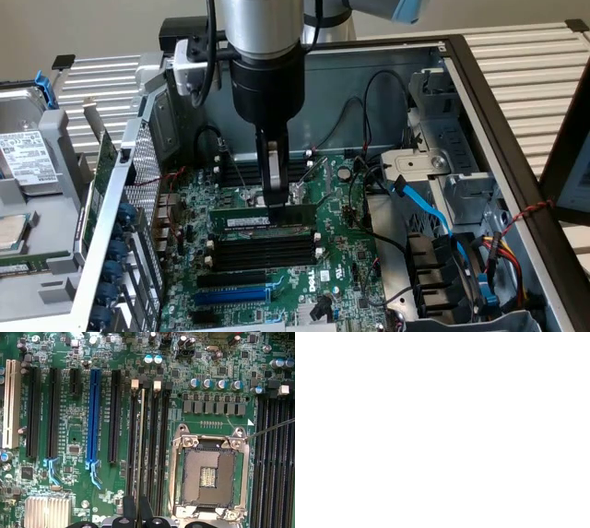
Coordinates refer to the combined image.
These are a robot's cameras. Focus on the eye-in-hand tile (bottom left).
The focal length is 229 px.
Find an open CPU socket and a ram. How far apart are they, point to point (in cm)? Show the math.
Open CPU socket: at (209, 474), depth: about 22.5 cm
Ram: at (141, 439), depth: about 22.6 cm
Difference across the image: about 7.6 cm
Depth difference = 22.6 - 22.5 = 0.1 cm
Total distance = sqrt(difference across the image^2 + depth difference^2) = sqrt(7.6^2 + 0.1^2) = 7.6 cm
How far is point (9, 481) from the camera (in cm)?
23.4
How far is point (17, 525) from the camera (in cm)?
23.5
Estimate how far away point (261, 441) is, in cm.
22.3
